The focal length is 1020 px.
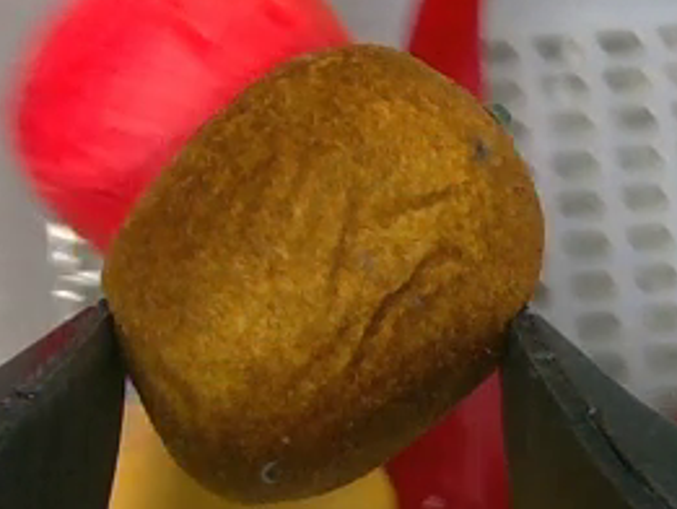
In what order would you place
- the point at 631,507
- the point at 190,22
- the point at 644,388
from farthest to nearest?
the point at 644,388, the point at 190,22, the point at 631,507

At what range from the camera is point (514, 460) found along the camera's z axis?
0.142 metres

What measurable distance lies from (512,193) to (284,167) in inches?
1.18

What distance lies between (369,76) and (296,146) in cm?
1.4

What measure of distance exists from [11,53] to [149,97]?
2.77 inches

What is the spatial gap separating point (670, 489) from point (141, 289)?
0.235 feet

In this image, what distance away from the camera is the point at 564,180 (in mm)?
241

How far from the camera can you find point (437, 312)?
0.415 feet

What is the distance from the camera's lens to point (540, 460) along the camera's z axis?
12.4cm

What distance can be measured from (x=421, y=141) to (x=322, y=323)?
26 millimetres

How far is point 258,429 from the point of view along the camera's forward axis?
0.406ft

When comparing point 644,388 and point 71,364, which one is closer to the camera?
point 71,364

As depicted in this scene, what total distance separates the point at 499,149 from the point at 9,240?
4.94 inches

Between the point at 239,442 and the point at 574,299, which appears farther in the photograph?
the point at 574,299

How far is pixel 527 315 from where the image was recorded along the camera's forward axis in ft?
0.460

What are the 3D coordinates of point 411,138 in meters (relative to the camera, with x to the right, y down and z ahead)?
(0.009, -0.015, 0.128)

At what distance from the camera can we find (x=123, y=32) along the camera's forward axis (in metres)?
0.168

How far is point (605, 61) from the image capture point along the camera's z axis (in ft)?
0.801

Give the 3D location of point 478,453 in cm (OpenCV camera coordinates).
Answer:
(2.8, 4.0, 20.7)

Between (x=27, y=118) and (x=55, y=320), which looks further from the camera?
(x=55, y=320)

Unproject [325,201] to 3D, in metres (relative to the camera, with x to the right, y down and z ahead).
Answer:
(-0.002, -0.007, 0.125)

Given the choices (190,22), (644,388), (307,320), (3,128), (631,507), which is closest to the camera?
(631,507)

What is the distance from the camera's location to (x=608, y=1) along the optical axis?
0.244 metres
